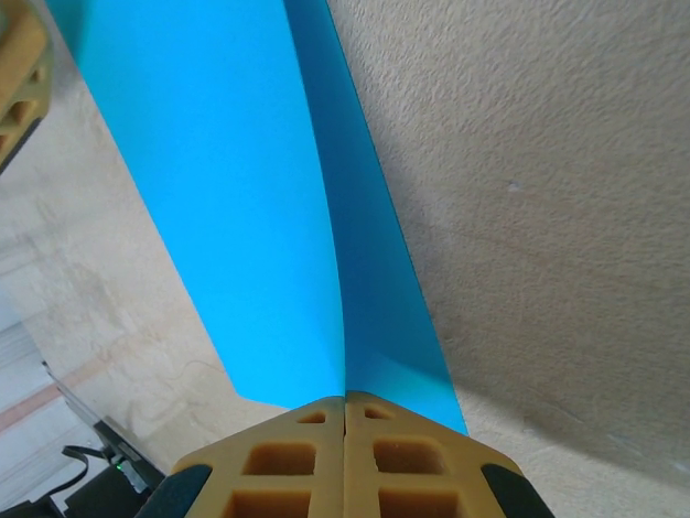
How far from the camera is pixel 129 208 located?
0.168 m

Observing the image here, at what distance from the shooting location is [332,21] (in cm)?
7.4

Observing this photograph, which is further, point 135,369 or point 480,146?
point 135,369

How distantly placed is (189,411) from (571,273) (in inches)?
9.10

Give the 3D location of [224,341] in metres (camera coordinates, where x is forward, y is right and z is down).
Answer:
(0.164, -0.046, 0.031)

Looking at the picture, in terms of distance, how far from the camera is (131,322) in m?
0.236

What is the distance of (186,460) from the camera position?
0.216ft

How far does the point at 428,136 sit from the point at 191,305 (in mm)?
130

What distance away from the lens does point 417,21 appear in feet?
0.213

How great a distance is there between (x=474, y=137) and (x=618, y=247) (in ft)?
0.086

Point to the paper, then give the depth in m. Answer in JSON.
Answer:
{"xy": [237, 194], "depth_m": 0.113}

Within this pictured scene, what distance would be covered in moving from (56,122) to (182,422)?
7.06 inches

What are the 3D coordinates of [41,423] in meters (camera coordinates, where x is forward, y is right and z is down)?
(0.653, -0.461, 0.250)

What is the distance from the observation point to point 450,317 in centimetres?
8.7

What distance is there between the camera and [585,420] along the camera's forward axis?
3.05 inches

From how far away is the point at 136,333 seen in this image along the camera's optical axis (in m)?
0.240

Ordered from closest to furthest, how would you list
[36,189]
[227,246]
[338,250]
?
[338,250] < [227,246] < [36,189]

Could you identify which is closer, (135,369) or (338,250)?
(338,250)
